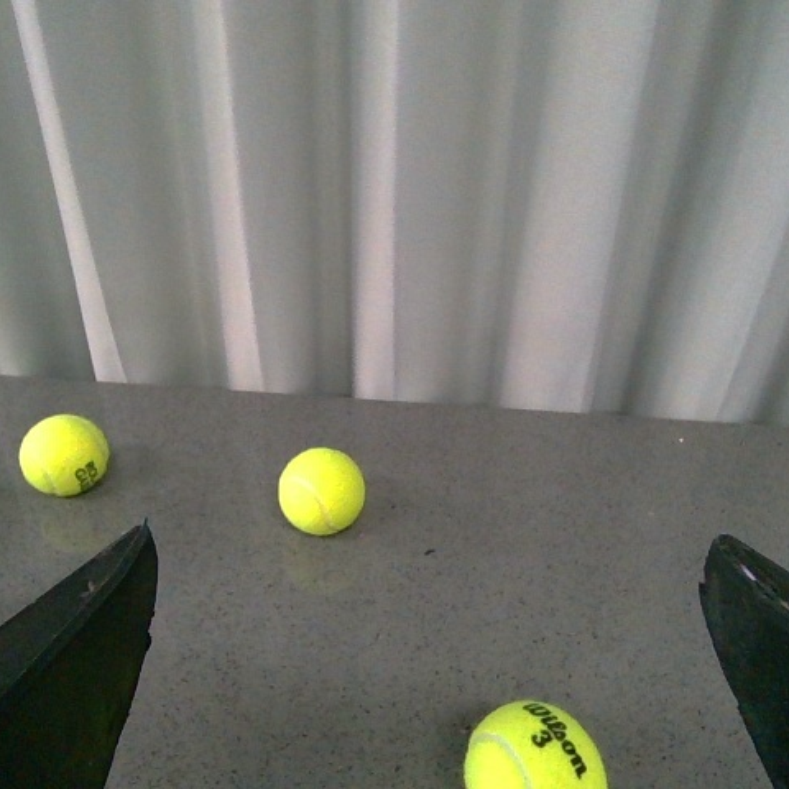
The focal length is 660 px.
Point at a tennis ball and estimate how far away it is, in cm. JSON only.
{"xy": [526, 747], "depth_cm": 30.1}
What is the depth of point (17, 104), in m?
0.60
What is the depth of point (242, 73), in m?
0.55
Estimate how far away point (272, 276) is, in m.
0.66
